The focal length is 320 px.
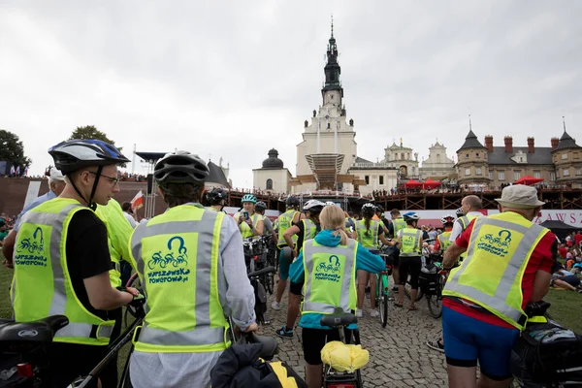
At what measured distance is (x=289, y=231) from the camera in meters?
5.73

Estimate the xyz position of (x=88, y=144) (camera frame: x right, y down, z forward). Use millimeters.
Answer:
(-1368, -338, 2195)

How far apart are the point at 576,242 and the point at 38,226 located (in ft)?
73.7

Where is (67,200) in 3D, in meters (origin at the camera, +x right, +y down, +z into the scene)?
(-1.42, 0.04, 2.06)

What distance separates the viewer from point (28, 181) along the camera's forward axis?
33.8 meters

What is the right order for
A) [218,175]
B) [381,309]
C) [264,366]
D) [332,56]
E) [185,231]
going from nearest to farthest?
[264,366] → [185,231] → [381,309] → [218,175] → [332,56]

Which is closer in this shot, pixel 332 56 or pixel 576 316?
pixel 576 316

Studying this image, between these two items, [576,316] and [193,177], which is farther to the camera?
[576,316]

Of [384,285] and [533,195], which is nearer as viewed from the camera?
[533,195]

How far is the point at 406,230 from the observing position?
7453 millimetres

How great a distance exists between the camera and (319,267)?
3.28m

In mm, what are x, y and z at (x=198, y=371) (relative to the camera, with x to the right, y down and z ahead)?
(-483, 928, 1692)

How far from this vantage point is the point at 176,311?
1755 millimetres

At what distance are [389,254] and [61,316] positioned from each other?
7900 mm

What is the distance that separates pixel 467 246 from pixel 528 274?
20.6 inches

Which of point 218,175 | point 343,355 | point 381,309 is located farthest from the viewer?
point 218,175

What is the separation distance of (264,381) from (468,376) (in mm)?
2008

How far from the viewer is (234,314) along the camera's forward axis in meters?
1.81

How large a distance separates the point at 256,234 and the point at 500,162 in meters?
70.0

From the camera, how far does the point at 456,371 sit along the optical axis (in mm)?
2652

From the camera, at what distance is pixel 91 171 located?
7.11 feet

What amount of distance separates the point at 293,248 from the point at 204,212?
472 centimetres

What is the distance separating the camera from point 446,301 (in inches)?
111
